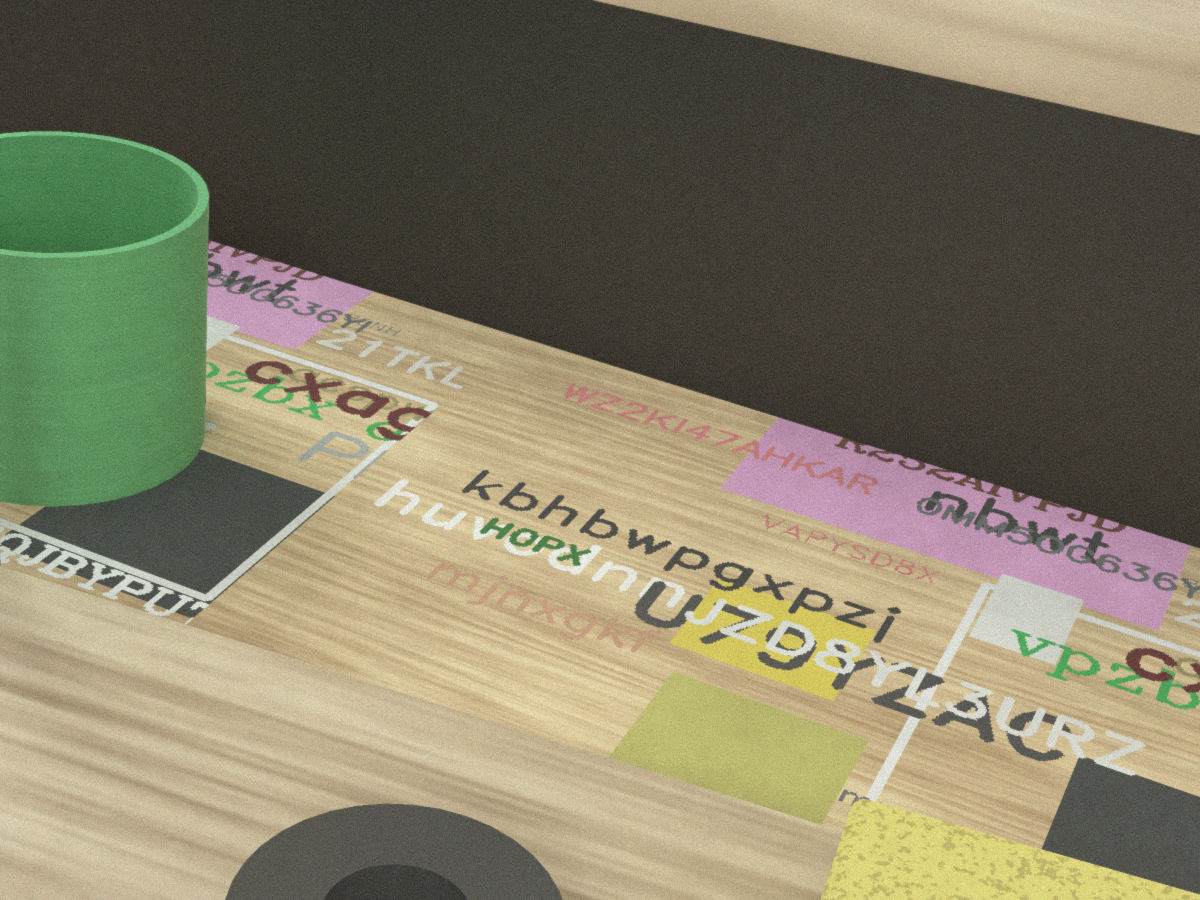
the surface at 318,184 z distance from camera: 0.730 m
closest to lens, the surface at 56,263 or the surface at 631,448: the surface at 56,263
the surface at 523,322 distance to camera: 0.719 m
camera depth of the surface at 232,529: 0.598 m
